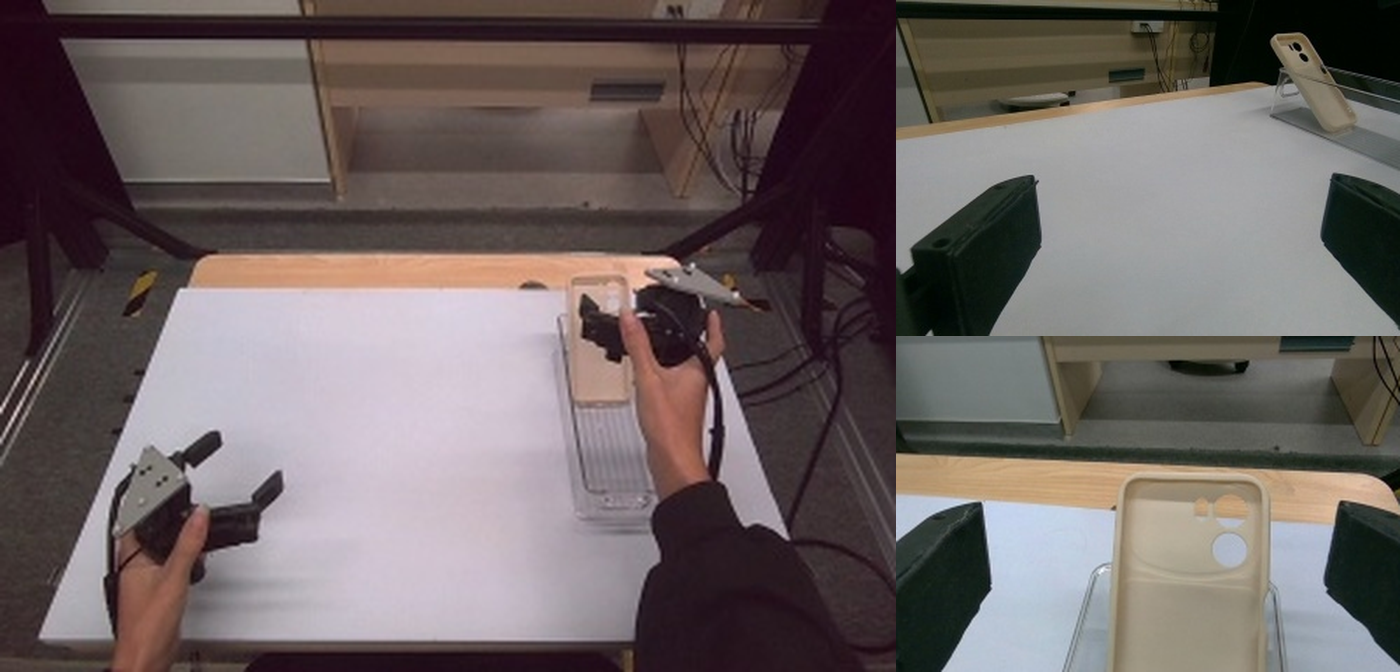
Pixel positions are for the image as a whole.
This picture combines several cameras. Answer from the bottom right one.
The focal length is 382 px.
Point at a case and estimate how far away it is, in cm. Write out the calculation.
Location: (1189, 590)
Edge pixels: (1112, 586), (1268, 591)
Size in pixels = √((1268 - 1112)² + (591 - 586)²) = 156 px
Actual size ≈ 8.0 cm
Depth = focal length · actual size / size in pixels = 382 · 8.0 / 156 = 19.6 cm
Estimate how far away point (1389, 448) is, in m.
1.36
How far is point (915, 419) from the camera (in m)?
1.70
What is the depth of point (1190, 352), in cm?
129.1
